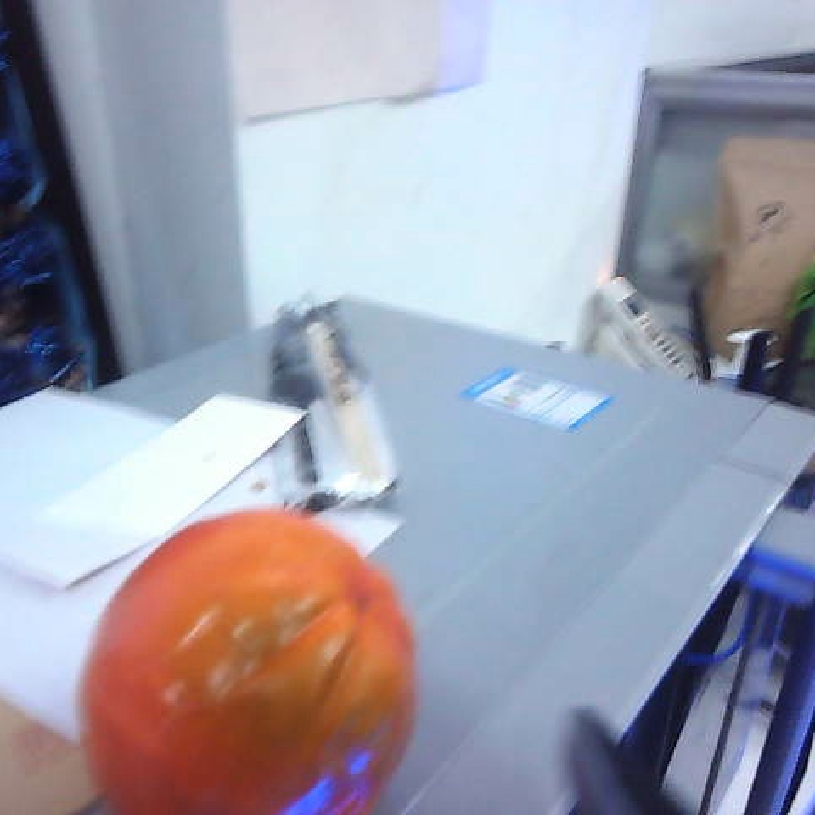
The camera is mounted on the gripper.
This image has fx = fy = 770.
[INFO] fingertip-to-orange distance: 52 mm
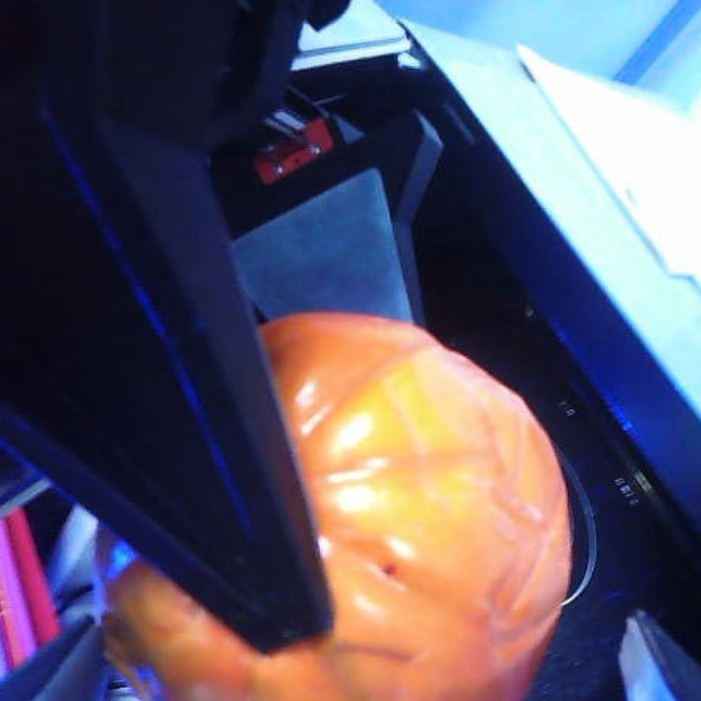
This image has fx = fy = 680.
[INFO] fingertip-to-orange at column 422, row 495 distance: 22 mm
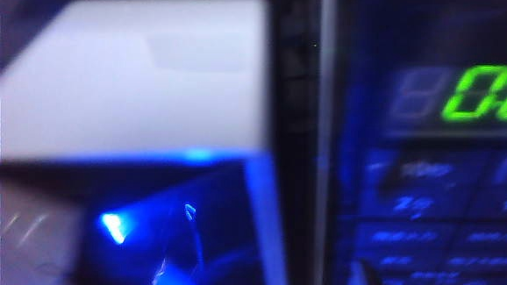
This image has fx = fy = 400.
[INFO] fingertip-to-green display at column 505, row 93 distance: 68 mm
